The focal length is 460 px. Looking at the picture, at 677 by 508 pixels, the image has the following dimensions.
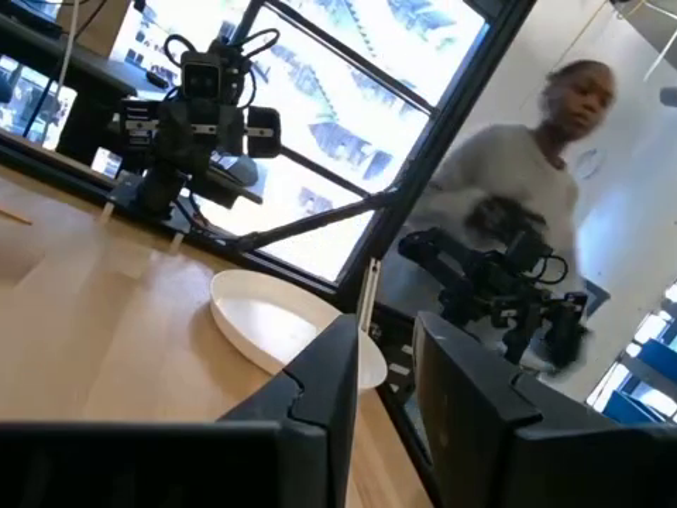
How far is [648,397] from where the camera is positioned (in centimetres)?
332.6

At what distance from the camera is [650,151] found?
297.0cm

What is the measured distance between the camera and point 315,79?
2.179m

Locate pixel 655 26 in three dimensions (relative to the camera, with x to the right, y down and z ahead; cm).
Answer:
(197.9, -142.3, 281.6)

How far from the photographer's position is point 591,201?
311.5 cm

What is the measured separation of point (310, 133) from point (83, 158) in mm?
1392

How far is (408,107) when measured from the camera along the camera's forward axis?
2240mm

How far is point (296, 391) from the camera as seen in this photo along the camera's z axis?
67 mm

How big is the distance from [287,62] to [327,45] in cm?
20.6

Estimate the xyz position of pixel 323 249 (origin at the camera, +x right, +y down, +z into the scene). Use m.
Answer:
(-0.028, -0.009, 0.895)

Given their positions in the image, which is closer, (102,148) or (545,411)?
(545,411)

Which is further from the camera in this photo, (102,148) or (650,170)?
(650,170)

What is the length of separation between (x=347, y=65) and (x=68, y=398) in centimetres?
209.5

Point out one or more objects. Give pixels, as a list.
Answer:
- person (522, 157)

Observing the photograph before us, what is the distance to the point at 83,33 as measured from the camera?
3.743 feet

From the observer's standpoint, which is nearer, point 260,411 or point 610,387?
point 260,411

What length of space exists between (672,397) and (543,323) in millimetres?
3280

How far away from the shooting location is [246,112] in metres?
0.584
